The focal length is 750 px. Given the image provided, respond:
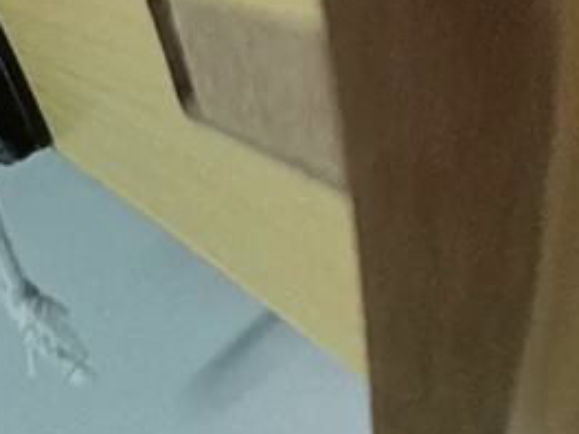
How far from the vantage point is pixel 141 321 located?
1.017 feet

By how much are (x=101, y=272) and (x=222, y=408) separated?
3.44 inches

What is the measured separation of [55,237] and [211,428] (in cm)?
12.4

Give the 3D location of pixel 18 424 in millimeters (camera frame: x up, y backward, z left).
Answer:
(-86, -288, 110)

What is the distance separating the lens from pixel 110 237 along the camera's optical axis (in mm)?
337

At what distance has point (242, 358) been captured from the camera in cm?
29.5

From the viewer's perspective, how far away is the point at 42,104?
0.098 meters

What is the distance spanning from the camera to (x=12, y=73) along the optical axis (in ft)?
0.320

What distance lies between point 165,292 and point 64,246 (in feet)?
0.190

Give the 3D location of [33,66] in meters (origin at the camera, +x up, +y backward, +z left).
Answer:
(0.020, -0.093, 0.032)

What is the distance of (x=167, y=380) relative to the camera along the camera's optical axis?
0.293 m

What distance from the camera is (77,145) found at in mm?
95

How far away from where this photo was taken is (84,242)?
13.30 inches

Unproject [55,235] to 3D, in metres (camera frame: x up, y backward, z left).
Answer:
(-0.008, -0.342, 0.109)

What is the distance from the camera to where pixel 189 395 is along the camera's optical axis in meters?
0.288
